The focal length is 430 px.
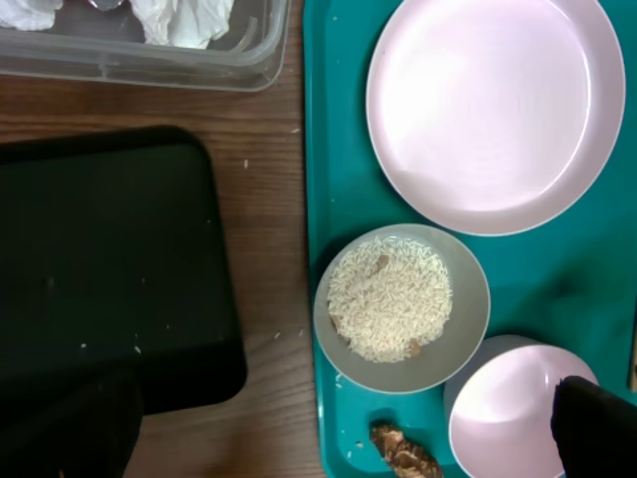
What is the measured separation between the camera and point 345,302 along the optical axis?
31.3cm

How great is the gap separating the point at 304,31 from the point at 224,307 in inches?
7.84

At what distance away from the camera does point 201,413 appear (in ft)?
1.127

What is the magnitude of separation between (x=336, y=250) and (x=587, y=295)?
0.213 metres

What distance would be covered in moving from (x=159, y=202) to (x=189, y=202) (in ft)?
0.064

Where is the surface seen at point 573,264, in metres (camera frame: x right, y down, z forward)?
(0.207, 0.021, 0.335)

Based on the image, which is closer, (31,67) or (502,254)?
(31,67)

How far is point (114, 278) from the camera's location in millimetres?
315

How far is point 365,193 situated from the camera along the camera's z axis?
31.4 centimetres

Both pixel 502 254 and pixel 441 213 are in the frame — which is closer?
pixel 441 213

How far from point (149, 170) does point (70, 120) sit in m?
0.059

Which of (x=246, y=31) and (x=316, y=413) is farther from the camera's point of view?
(x=316, y=413)

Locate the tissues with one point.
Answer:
(177, 17)

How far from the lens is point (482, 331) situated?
0.290 m

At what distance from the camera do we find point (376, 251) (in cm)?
31.2

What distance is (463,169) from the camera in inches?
12.19

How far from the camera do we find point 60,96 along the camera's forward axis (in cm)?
29.3

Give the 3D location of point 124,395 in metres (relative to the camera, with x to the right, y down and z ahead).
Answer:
(-0.040, 0.032, 0.091)
